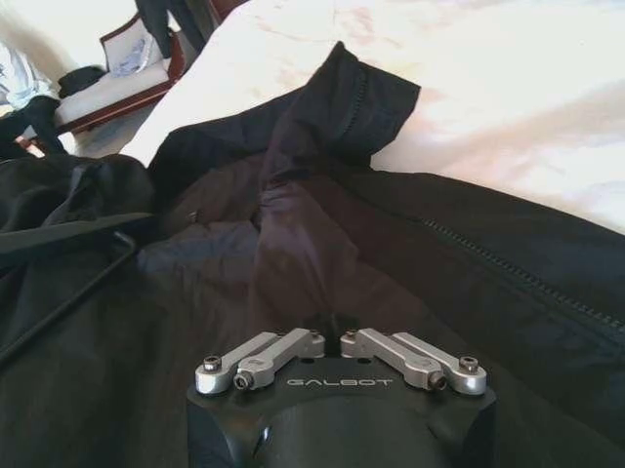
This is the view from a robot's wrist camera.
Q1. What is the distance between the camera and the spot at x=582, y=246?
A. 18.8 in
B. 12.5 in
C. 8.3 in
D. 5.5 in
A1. C. 8.3 in

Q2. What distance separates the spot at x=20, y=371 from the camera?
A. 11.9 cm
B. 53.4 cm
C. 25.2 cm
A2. C. 25.2 cm

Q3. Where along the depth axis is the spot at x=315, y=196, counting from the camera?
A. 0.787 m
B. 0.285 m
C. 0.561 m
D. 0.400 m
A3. B. 0.285 m

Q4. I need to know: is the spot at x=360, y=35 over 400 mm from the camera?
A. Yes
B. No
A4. A. Yes

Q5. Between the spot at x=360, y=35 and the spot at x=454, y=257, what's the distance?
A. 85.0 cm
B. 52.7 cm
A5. B. 52.7 cm

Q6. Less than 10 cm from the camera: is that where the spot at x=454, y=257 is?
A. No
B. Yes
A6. A. No

